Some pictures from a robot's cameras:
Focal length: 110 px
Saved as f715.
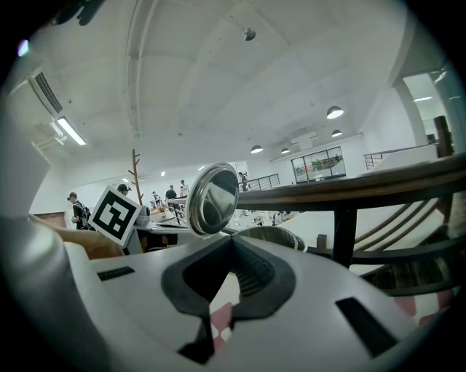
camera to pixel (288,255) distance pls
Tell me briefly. Close to 6 cm.
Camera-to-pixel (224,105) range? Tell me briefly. Somewhere near 295 cm.
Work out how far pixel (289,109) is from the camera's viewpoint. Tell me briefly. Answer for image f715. Around 321 cm.
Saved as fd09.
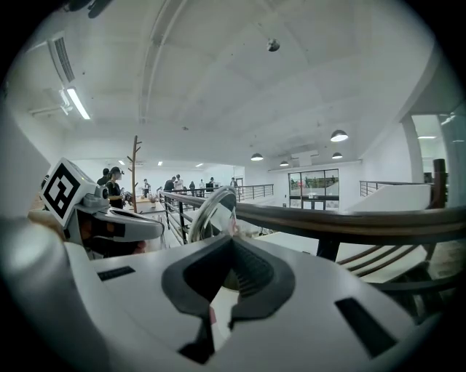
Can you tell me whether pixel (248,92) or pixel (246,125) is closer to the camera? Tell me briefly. Pixel (248,92), it seems.
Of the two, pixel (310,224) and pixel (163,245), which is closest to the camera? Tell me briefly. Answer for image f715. Closer: pixel (163,245)
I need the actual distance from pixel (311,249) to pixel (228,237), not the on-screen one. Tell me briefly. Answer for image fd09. ~208 cm
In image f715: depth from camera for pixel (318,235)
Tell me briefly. 140 cm, roughly.
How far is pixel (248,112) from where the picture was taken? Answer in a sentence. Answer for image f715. That's 341 cm.
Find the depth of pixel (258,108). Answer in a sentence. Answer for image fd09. The depth is 295 cm.
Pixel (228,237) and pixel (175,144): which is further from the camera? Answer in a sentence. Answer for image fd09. Pixel (175,144) is the more distant one.
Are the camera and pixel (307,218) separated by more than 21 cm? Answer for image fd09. Yes
